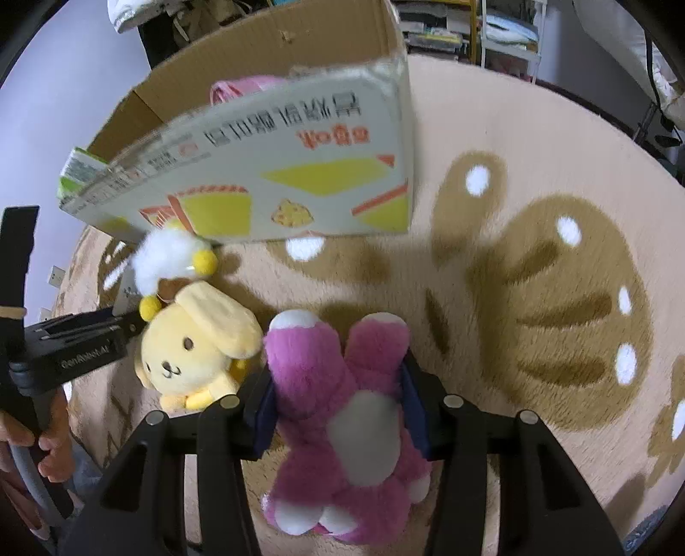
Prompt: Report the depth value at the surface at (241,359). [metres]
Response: Close to 0.131 m.

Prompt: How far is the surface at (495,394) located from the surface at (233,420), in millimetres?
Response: Best guess: 123 mm.

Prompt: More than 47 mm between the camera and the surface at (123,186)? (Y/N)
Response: Y.

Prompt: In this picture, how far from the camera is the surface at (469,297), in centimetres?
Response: That's 13.2 cm.

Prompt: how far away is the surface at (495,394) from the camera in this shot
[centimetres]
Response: Depth: 11.2 cm.

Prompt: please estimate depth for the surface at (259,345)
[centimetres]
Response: Maybe 12.5 cm.

